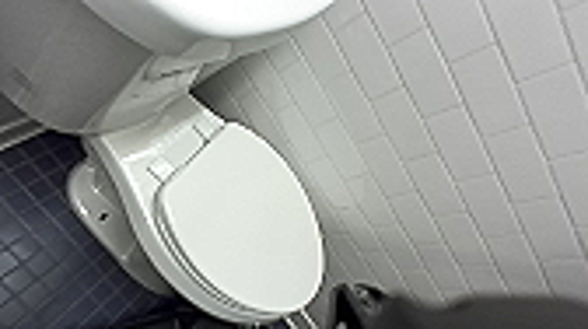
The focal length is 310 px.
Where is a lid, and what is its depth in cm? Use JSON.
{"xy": [236, 211], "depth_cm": 68.1}
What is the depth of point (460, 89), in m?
0.546
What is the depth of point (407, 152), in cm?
65.4
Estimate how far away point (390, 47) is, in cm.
56.7
